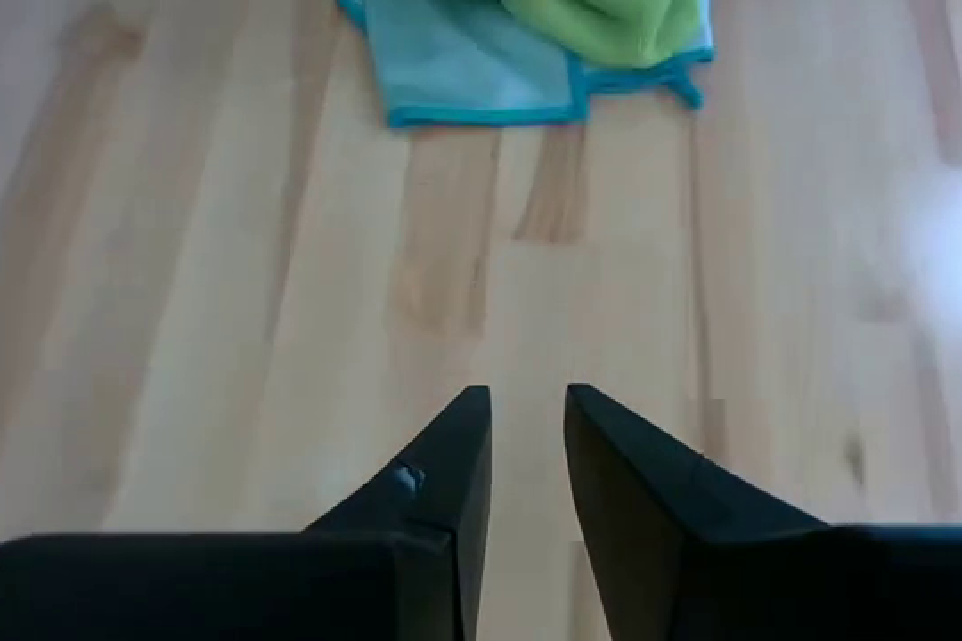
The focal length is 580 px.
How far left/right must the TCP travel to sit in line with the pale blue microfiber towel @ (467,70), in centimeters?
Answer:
2.1 centimeters left
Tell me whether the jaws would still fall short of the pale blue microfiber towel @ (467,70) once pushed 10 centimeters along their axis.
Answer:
yes
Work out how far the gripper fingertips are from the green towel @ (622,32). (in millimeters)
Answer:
238 millimeters
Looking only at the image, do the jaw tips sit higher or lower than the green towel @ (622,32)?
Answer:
lower
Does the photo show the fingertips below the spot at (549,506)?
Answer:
no
